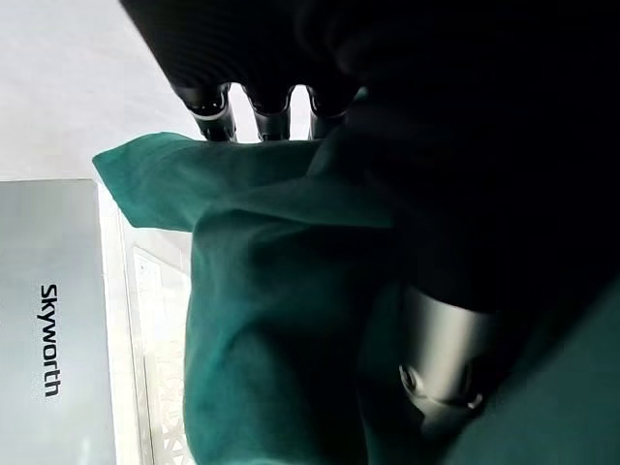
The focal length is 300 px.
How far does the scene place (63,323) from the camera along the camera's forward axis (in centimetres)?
19.9

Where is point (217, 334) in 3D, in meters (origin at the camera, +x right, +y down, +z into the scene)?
(-0.031, 0.027, 0.095)

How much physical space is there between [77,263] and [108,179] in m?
0.093

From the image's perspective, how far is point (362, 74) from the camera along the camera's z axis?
59 millimetres

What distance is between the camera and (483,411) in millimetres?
69

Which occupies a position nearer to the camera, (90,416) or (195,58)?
(195,58)

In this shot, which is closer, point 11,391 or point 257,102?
point 257,102

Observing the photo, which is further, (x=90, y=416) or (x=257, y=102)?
(x=90, y=416)

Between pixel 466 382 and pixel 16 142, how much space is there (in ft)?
2.954

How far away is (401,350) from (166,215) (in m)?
0.124

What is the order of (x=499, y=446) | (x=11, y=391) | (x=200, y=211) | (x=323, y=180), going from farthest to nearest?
(x=11, y=391) > (x=200, y=211) > (x=323, y=180) > (x=499, y=446)

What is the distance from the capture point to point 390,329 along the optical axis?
8.3cm

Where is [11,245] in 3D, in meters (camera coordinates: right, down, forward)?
(-0.203, -0.002, 0.198)

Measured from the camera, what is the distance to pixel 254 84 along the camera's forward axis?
8.3cm

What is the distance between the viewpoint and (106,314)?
8.36 inches

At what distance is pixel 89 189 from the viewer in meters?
0.219

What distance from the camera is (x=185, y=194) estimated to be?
0.437 ft

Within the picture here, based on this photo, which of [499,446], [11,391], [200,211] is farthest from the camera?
[11,391]

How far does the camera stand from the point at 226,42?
6.6cm

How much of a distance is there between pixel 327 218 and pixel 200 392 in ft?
0.230

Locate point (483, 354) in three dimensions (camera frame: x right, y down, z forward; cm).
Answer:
(3.5, 2.2, 6.3)

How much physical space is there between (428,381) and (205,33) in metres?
0.094

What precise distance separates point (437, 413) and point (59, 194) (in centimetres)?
26.6
